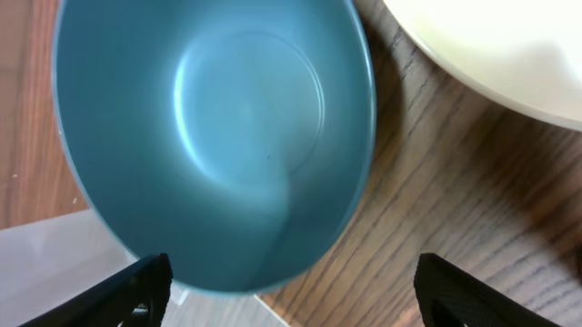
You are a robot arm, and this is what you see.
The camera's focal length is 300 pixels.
Q1. Report the point-to-point distance between pixel <174, 254> and the blue bowl at <227, 136>.
A1. I'd say 7.8 cm.

Q2. Could you check if the pale bowl at <491, 54> is closer to the camera than 6 cm? Return a boolean.
A2. False

Q3. Estimate the camera's range to the blue bowl at <227, 136>.
A3. That's 19.3 cm.

Q4. Of pixel <240, 117> and pixel <527, 146>, which one is farther from the camera?
A4. That would be pixel <240, 117>.

Q5. Looking at this photo, what's the depth of pixel <174, 254>?
A5. Pixel <174, 254> sits about 16.1 cm away.

Q6. What depth does the camera see pixel <342, 132> at?
A6. Approximately 15.3 cm.

